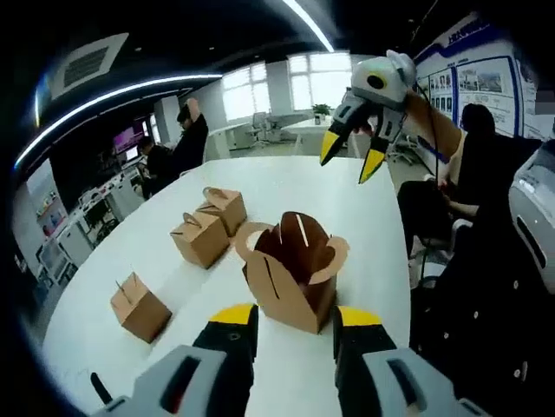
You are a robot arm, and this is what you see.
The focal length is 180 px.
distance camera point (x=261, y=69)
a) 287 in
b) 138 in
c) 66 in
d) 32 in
b

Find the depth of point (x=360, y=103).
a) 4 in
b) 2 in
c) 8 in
c

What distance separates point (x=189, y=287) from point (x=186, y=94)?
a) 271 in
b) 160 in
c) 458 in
a

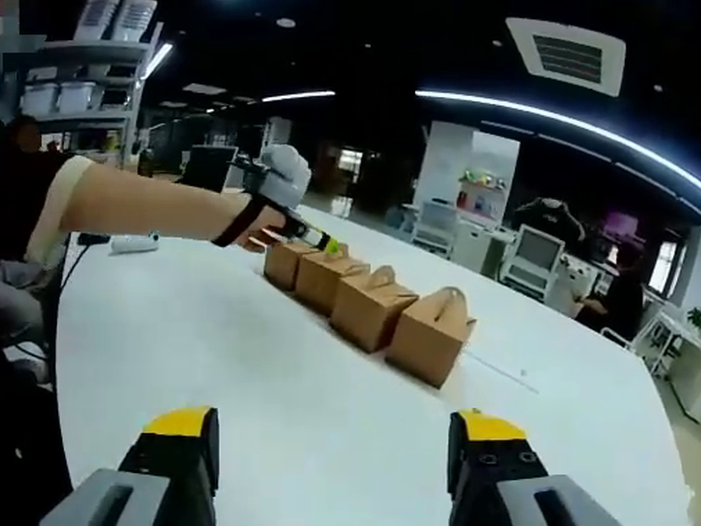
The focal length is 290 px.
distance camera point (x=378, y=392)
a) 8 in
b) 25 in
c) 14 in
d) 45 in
c

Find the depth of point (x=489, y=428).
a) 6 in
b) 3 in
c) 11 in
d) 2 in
b

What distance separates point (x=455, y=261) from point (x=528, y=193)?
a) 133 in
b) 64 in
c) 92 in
c

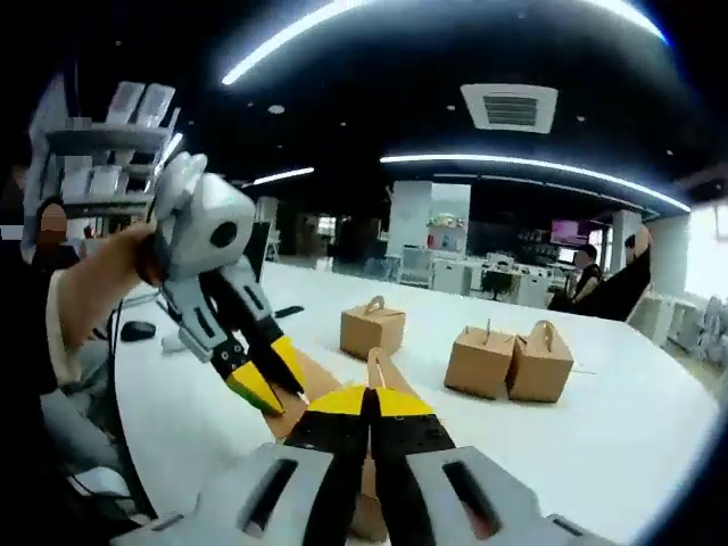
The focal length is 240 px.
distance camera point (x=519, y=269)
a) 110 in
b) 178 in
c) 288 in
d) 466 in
a

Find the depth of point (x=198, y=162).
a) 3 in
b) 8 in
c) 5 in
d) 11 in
c

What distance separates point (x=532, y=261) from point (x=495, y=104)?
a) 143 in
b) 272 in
a

